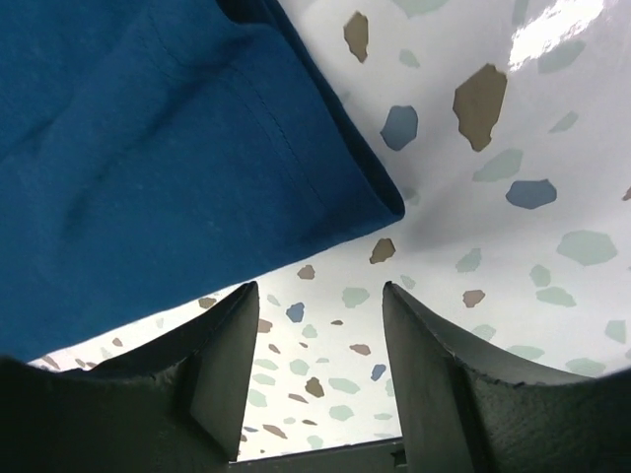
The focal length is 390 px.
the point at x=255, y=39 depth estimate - 12 cm
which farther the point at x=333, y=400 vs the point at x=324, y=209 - the point at x=333, y=400
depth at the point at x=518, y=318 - 17 cm
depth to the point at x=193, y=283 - 20 cm
